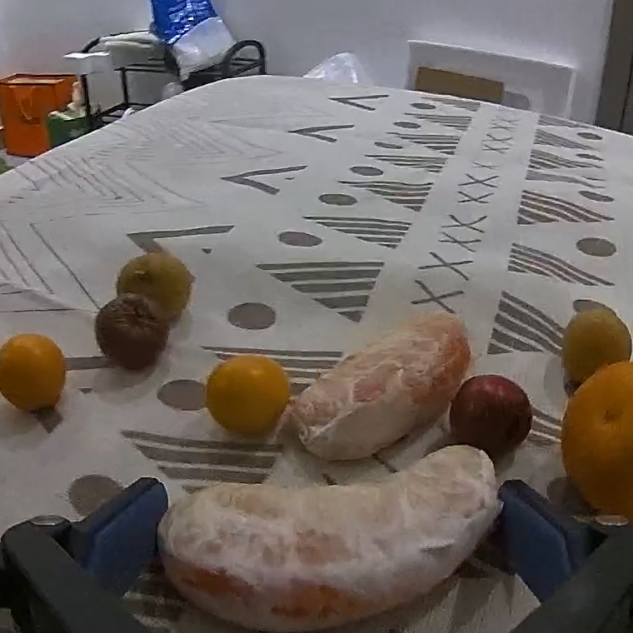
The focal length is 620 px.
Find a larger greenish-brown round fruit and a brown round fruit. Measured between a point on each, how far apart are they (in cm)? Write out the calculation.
Larger greenish-brown round fruit: pixel (155, 276), depth ≈ 21.8 cm
Brown round fruit: pixel (132, 328), depth ≈ 20.0 cm
Offset across the image ≈ 1.9 cm
Depth offset = 21.8 − 20.0 = 1.8 cm
Total distance = √(offset across the image² + depth offset²) = √(1.9² + 1.8²) = 2.6 cm
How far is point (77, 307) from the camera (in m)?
0.232
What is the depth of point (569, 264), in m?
0.258
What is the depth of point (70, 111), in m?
2.011
